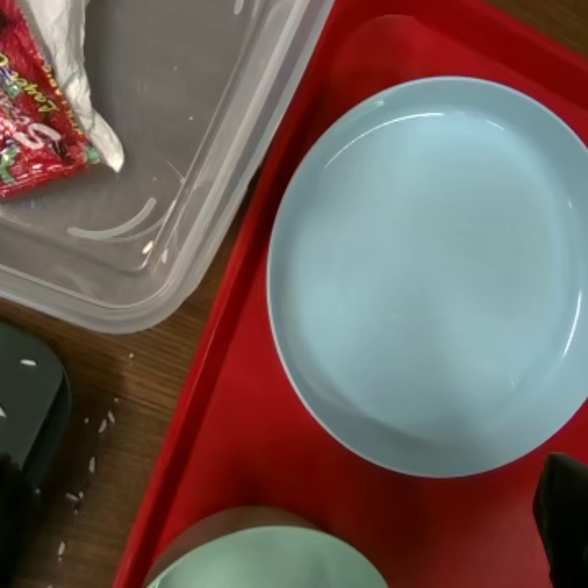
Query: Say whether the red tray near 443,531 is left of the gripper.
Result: No
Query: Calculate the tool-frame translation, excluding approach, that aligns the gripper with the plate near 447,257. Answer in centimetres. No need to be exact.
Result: right: 8, then down: 3
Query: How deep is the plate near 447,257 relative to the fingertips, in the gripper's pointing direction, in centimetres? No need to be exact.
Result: 18
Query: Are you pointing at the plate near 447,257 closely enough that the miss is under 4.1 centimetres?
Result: No
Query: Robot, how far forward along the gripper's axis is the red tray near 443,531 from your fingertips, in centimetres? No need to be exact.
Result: 12
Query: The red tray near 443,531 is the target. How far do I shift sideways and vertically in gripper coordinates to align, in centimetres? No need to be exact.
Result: right: 8, then down: 16
